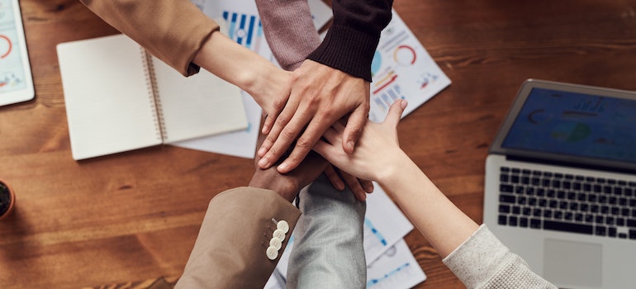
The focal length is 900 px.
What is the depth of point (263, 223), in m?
1.092
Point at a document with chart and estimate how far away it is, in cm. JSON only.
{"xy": [402, 71], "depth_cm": 138.1}
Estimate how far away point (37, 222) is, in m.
1.318
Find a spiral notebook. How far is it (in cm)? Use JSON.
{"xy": [138, 99], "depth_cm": 134.8}
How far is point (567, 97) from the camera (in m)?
1.150
